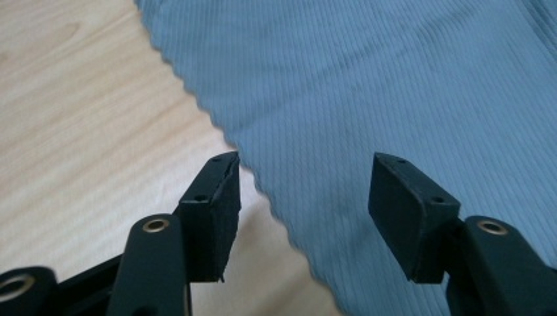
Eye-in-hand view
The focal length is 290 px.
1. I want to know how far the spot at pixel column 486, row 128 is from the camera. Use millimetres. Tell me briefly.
Its depth is about 126mm.
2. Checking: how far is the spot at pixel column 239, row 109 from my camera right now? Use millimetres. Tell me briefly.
Maybe 139mm.
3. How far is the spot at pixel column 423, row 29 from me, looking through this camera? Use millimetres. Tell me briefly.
Depth: 156mm.
